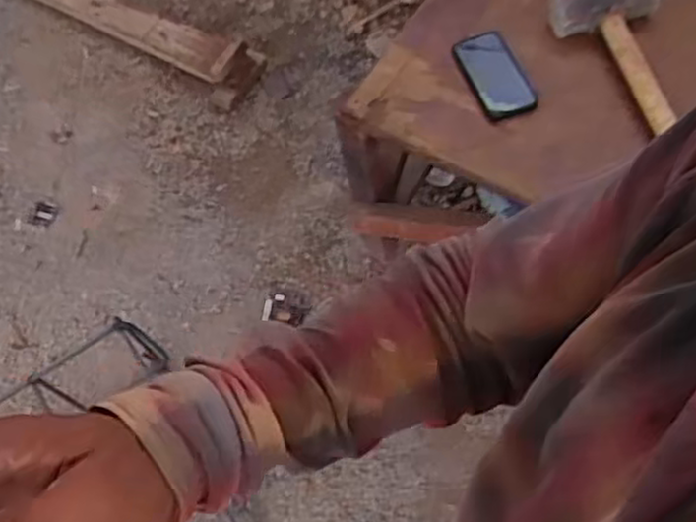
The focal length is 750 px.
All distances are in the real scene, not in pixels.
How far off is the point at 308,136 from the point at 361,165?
1.238ft

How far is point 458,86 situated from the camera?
107.4 cm

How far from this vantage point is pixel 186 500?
0.322 meters

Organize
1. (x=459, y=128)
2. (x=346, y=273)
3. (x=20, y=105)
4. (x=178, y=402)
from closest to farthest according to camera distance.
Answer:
1. (x=178, y=402)
2. (x=459, y=128)
3. (x=346, y=273)
4. (x=20, y=105)

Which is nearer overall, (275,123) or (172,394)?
(172,394)

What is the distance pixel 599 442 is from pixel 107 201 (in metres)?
1.467

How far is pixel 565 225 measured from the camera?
37.6 centimetres

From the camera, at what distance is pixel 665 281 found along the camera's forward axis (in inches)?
10.99

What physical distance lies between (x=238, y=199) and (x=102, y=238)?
0.296 metres

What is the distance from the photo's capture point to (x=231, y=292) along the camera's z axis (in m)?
1.535

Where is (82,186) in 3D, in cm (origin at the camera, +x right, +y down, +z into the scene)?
(-58.1, -16.2, 164.3)

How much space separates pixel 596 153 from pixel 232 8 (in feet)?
3.575

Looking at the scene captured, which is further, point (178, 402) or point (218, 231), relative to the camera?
point (218, 231)

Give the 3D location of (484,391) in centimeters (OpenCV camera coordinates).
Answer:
(7.9, 7.5, 43.5)

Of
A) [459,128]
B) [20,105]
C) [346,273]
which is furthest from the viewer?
[20,105]

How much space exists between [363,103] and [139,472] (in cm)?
83.8

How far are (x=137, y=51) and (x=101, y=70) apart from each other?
0.095m

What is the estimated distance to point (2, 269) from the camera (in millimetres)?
1571

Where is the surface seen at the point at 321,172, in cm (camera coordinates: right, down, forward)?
(-5.6, -18.5, 158.4)

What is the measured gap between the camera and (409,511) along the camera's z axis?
4.259ft

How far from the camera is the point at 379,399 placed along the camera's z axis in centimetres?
39.3

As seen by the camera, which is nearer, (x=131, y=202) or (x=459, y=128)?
(x=459, y=128)

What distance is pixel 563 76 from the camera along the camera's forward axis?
1.053 metres
